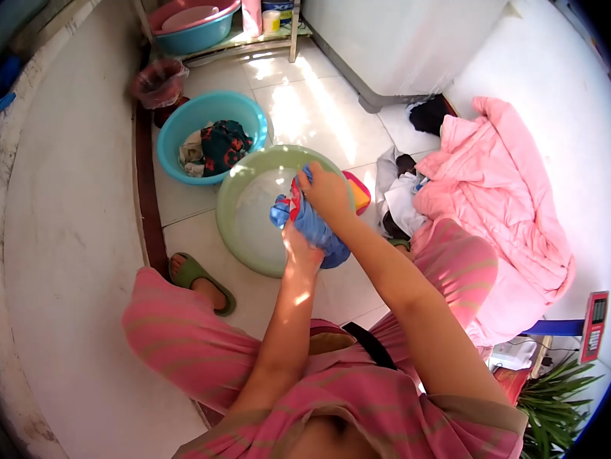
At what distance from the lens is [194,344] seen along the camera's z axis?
283 mm

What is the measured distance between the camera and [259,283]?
824 millimetres

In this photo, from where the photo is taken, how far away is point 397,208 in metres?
0.749

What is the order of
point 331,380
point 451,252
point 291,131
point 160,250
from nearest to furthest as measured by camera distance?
point 331,380 < point 451,252 < point 160,250 < point 291,131

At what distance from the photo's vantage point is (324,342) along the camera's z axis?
53.5cm

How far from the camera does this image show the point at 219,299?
64.2 centimetres

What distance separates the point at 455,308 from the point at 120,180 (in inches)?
35.72

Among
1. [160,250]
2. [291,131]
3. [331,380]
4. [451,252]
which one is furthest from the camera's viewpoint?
[291,131]

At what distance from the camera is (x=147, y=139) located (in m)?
0.744

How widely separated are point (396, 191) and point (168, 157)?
79.6 centimetres

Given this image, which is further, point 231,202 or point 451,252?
point 231,202

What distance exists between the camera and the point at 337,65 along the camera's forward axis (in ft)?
2.851

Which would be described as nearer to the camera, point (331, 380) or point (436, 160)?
point (331, 380)

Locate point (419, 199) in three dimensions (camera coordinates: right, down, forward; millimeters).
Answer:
(376, -96, 708)

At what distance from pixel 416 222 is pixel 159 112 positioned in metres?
1.099

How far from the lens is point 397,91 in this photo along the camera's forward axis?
0.760m

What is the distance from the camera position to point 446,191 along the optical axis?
671mm

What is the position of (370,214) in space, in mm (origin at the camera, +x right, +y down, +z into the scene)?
(232, -53, 824)

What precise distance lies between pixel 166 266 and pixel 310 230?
530 millimetres

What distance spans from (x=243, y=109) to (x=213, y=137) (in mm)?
152

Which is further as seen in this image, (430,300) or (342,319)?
(342,319)

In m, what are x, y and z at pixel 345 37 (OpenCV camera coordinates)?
(0.185, -0.785, 0.722)

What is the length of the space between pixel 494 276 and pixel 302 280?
377mm
